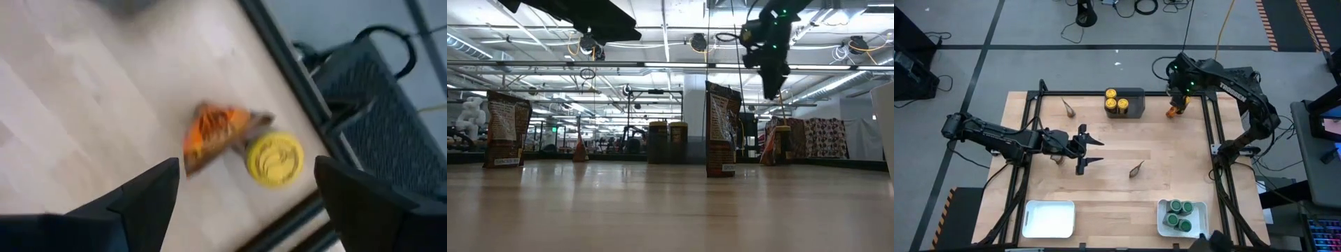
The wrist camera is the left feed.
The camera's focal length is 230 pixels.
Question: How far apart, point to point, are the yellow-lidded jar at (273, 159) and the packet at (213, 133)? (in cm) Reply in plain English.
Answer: Roughly 5.9 centimeters in a straight line.

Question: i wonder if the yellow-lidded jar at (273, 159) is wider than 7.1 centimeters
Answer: no

